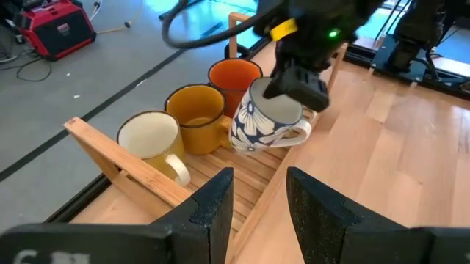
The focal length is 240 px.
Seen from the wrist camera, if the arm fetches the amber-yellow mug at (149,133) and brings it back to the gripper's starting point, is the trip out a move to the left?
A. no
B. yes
B
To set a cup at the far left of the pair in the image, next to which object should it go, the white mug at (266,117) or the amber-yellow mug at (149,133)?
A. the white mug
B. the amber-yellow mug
B
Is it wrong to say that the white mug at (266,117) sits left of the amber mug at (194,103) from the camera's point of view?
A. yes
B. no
A
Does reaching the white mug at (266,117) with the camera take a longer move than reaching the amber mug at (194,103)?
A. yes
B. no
B
